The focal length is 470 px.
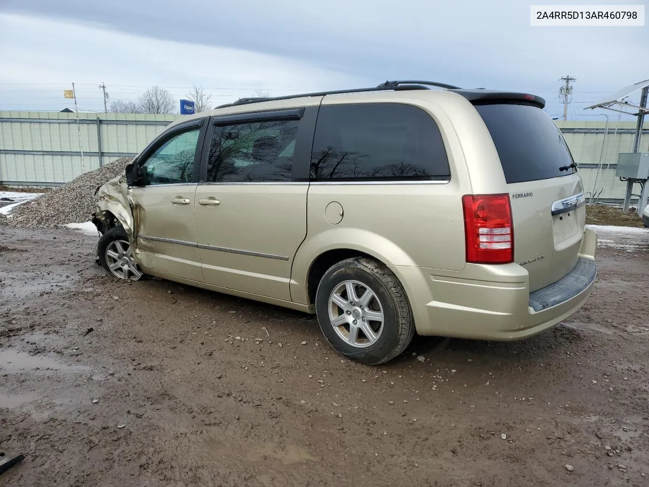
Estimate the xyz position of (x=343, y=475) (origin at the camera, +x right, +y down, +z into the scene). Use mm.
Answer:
(97, 1185, 2383)

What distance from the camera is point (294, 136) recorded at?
3.77m

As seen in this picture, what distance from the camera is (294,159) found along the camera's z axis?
3723 mm

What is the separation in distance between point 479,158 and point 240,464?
2.24 meters

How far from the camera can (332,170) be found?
11.5ft

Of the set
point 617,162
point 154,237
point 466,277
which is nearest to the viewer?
point 466,277

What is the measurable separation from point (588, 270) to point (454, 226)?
1533 mm

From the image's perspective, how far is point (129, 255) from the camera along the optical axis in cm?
557

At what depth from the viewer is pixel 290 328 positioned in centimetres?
430

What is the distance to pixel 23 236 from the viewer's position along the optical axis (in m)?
9.09

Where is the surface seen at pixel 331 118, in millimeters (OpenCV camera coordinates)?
(53, -960, 3582)

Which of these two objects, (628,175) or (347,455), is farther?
(628,175)

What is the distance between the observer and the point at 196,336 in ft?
13.6

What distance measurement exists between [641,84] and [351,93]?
10970mm

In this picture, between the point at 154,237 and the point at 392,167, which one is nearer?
the point at 392,167

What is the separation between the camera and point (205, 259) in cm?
440

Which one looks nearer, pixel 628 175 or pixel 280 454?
pixel 280 454

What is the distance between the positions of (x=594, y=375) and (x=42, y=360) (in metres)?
4.19

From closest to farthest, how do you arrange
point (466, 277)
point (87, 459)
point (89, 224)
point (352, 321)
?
point (87, 459)
point (466, 277)
point (352, 321)
point (89, 224)

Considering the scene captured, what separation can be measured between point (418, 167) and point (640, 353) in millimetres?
2506

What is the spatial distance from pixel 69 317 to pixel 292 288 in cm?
237

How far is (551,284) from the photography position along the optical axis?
10.8ft

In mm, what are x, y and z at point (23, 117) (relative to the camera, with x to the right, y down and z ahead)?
(-11652, -4851, 18031)
